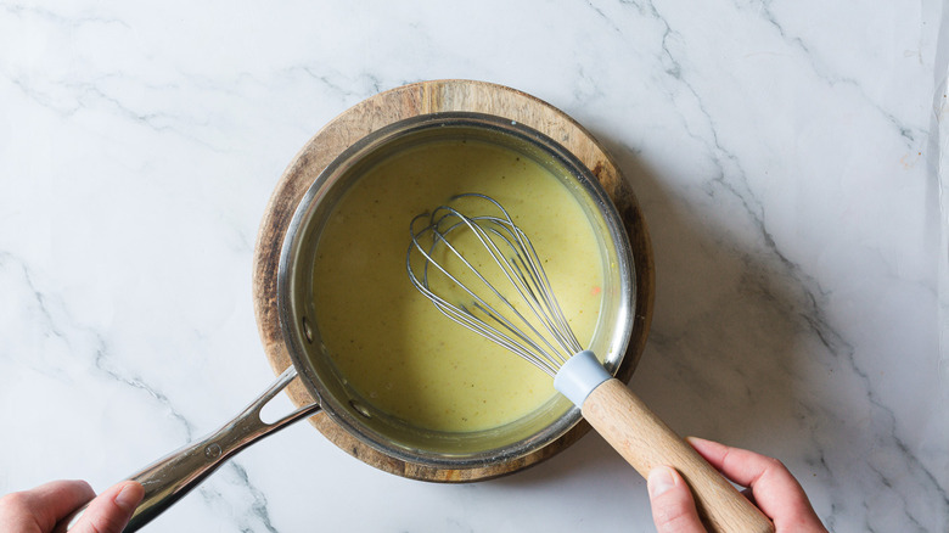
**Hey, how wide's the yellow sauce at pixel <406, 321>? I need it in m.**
About 0.156 m.

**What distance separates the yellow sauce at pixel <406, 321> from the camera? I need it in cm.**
About 48.9 cm.

